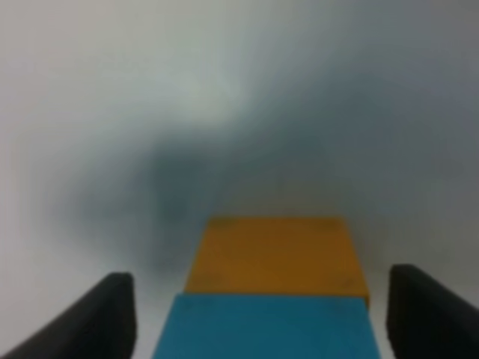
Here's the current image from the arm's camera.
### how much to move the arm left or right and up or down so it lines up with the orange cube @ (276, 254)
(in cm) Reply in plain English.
Move 0.5 centimetres right and 1.7 centimetres up to align with the orange cube @ (276, 254).

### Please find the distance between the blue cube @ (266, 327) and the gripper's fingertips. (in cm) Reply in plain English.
3.5 centimetres in a straight line.

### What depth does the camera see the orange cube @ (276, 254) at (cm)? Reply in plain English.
Depth: 10.8 centimetres.

